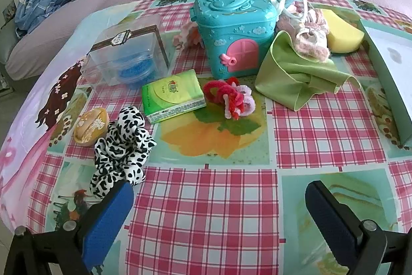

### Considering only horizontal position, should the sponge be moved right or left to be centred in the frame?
Left.

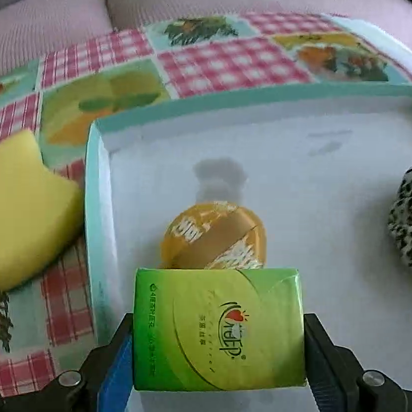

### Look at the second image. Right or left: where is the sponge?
Left.

